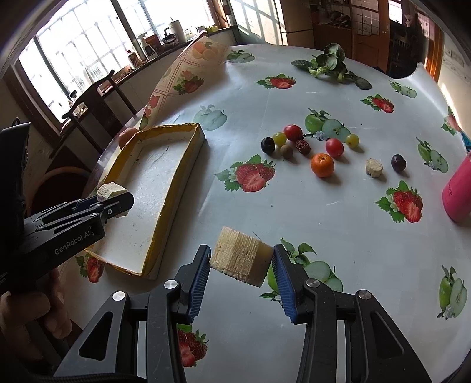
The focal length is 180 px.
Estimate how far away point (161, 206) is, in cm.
28.6
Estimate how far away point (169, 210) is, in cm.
25.6
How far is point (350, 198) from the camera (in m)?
0.218
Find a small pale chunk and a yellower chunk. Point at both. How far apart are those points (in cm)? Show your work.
Small pale chunk: pixel (374, 167), depth: about 21.3 cm
Yellower chunk: pixel (238, 259), depth: about 10.2 cm
Gap in the image plane: about 21.8 cm
Depth gap = 21.3 - 10.2 = 11.1 cm
Straight-line distance = sqrt(gap in the image plane^2 + depth gap^2) = sqrt(21.8^2 + 11.1^2) = 24.5 cm
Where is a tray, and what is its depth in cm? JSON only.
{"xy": [177, 177], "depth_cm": 26.6}
